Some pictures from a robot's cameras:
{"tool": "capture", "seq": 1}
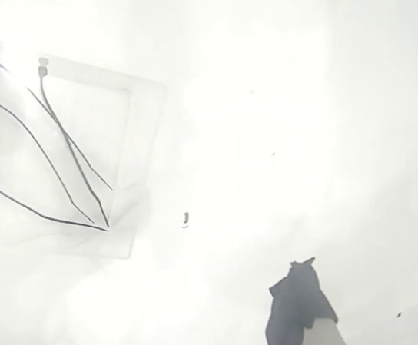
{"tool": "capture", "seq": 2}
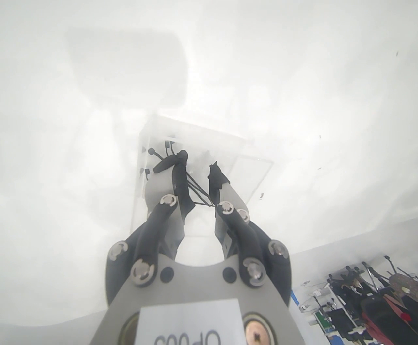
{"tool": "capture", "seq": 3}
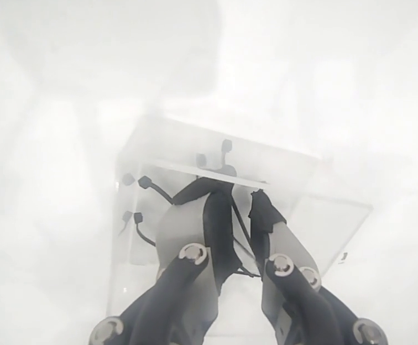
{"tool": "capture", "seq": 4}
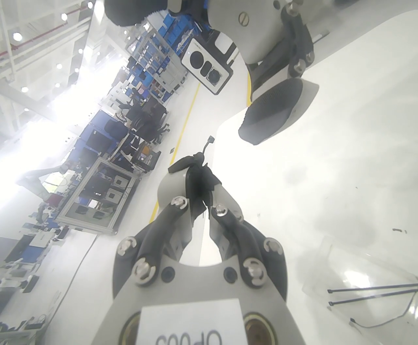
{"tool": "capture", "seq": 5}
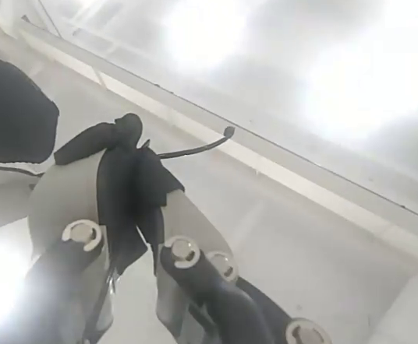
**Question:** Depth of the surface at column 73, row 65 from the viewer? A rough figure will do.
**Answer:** 7204 mm

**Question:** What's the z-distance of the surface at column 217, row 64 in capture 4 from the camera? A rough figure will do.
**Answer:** 183 mm

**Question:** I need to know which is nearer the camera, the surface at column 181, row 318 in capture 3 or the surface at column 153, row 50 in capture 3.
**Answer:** The surface at column 181, row 318 in capture 3

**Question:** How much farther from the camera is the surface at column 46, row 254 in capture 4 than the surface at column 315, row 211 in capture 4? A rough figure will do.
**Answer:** 7158 mm

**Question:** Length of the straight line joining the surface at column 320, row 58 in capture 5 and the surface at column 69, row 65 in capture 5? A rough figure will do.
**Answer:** 5088 mm

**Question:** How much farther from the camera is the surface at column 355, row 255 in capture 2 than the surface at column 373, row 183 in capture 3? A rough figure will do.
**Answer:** 2345 mm

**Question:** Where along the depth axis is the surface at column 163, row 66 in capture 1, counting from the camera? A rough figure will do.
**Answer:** 222 mm

